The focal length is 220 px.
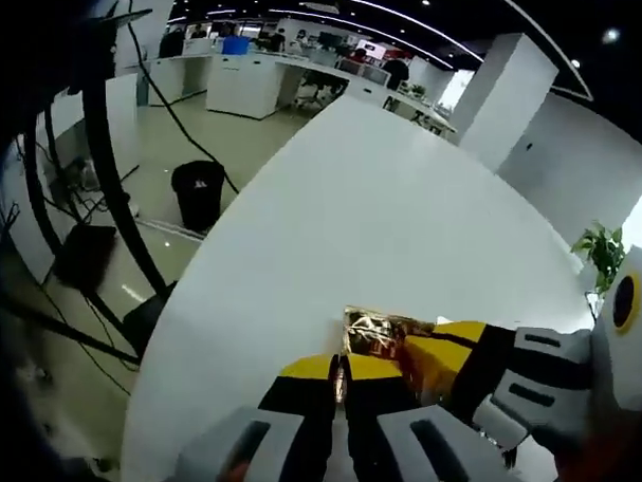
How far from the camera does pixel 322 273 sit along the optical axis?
174mm

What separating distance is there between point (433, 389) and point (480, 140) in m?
2.88

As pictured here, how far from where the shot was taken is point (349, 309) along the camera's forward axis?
0.457 feet

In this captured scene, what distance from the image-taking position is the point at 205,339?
0.380ft

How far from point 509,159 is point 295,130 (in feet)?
10.13

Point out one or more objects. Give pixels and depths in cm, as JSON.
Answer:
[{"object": "black bin", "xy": [199, 190], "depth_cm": 94.1}, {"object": "large white table", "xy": [378, 227], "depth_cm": 23.2}, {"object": "crumpled gold foil packet", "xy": [381, 330], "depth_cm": 12.6}]

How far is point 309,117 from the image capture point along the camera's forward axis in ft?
8.78

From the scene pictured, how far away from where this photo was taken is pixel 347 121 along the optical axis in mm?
487

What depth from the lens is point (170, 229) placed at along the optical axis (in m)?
1.01

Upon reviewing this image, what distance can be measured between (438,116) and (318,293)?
2815 mm

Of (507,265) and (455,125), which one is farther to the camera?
(455,125)

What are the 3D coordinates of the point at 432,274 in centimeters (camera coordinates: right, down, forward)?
(11.3, 3.3, 20.6)

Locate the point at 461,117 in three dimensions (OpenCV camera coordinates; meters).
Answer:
(1.711, -1.574, 2.065)

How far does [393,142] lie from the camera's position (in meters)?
0.48

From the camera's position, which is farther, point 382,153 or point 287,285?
point 382,153

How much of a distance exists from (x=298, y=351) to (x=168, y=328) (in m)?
0.09

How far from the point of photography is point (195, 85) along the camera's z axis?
2.30m

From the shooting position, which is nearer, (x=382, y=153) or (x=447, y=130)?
(x=382, y=153)
